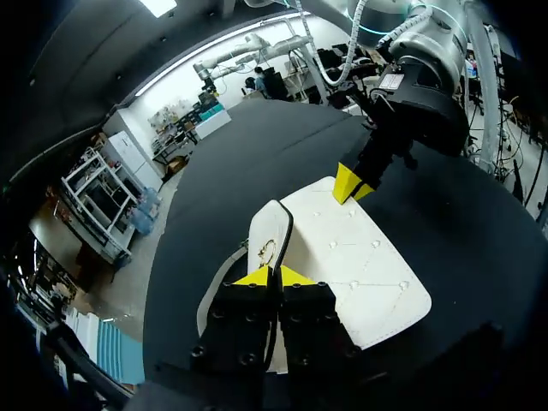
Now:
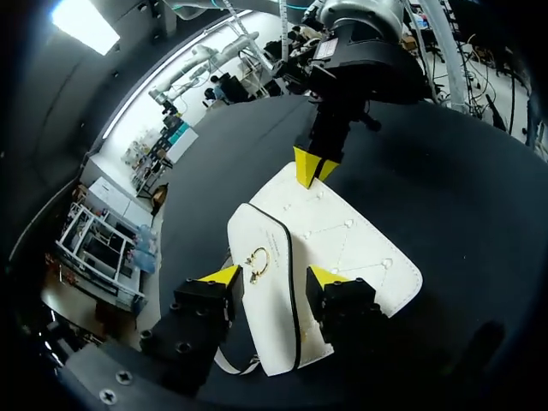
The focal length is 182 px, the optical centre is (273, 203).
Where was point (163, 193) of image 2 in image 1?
[179, 164]
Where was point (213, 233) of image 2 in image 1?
[228, 218]
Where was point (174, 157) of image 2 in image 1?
[201, 133]
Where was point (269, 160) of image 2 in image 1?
[301, 165]
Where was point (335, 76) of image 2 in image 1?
[394, 110]
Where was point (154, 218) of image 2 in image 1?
[163, 185]
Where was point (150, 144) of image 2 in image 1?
[180, 114]
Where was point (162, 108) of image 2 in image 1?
[202, 83]
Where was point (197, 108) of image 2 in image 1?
[235, 93]
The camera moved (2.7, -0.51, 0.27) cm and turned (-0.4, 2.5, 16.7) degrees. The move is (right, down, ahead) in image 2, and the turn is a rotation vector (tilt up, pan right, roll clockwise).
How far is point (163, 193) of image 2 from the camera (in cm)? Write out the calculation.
Match in image 1: (179, 164)
Lens distortion: too large to triangulate
Depth by eye ~ 445.9 cm
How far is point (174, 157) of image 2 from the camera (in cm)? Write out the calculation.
Match in image 1: (201, 133)
Lens distortion: too large to triangulate
Depth by eye ~ 134.3 cm
